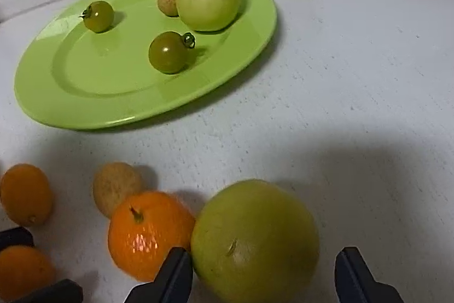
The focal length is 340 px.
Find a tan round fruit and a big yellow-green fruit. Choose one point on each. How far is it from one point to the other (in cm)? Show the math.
Tan round fruit: pixel (117, 181), depth ≈ 15.1 cm
Big yellow-green fruit: pixel (254, 235), depth ≈ 10.6 cm
Offset across the image ≈ 6.8 cm
Depth offset = 15.1 - 10.6 = 4.5 cm
Total distance = √(offset across the image² + depth offset²) = √(6.8² + 4.5²) = 8.2 cm
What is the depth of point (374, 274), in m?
0.14
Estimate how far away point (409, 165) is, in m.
0.18
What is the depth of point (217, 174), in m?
0.18
